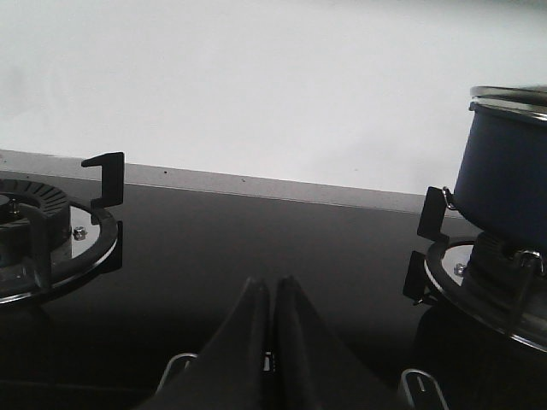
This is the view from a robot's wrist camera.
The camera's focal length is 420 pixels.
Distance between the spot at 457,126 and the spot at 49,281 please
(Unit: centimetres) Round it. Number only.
52

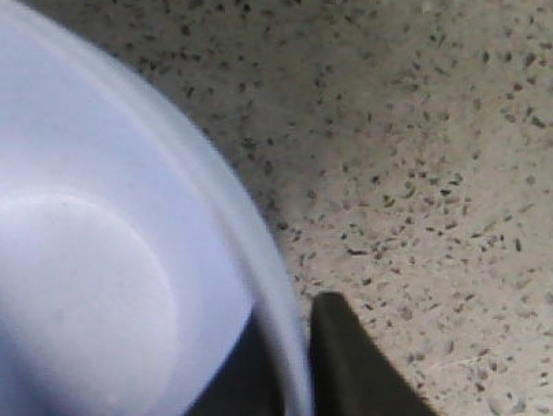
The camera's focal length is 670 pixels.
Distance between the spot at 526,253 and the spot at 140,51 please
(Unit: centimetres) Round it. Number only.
10

